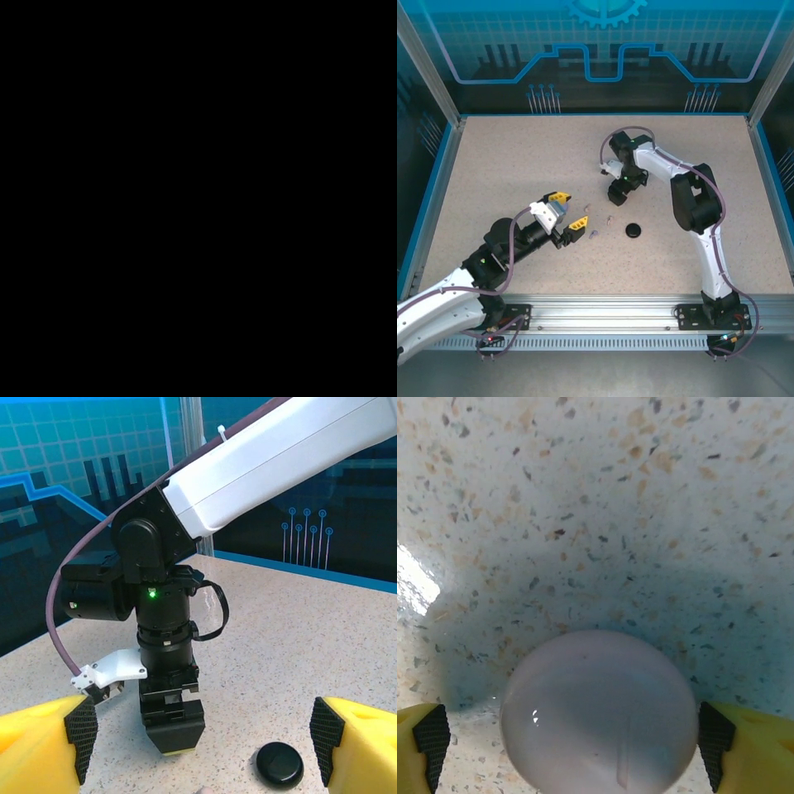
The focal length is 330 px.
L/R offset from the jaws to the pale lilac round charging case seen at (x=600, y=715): Right 0.6 centimeters
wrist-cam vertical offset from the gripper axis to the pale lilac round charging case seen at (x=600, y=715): Up 1.4 centimeters
